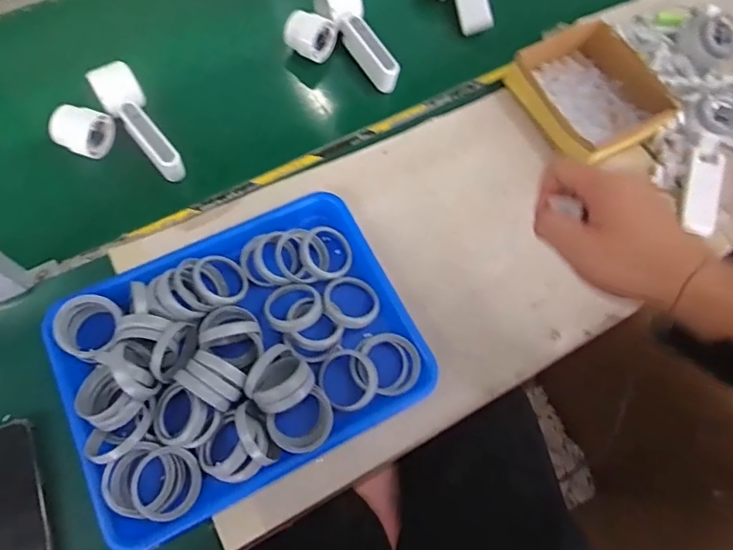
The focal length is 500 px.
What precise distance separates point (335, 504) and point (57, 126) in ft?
1.795

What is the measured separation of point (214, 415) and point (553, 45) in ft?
2.090

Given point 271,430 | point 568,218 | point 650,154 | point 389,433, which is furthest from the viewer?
point 650,154

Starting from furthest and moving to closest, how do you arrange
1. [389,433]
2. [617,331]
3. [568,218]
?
1. [617,331]
2. [389,433]
3. [568,218]

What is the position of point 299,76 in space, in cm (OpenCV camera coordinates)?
(-10.1, -29.7, 73.4)

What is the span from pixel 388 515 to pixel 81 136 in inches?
22.49

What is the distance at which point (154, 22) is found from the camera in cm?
70.3

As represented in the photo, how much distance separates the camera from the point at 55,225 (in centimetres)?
62.0

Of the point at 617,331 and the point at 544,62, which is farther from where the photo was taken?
the point at 617,331

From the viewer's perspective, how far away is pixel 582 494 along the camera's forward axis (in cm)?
129.1

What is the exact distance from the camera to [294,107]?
0.730m

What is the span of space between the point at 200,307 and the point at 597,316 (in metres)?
0.435

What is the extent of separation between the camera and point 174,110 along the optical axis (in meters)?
0.698

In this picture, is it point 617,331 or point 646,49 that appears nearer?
point 646,49

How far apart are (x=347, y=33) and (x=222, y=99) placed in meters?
0.203

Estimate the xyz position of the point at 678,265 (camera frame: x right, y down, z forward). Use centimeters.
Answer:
(20.3, -0.7, 34.4)

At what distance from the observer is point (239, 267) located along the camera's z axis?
0.544m

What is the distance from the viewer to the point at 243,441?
0.450 metres

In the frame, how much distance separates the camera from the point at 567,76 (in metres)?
0.718

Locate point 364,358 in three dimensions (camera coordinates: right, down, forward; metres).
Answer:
(-0.003, 0.084, 0.514)

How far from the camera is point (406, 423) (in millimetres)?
548

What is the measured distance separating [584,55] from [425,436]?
1.891ft

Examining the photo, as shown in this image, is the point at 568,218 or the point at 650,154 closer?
the point at 568,218
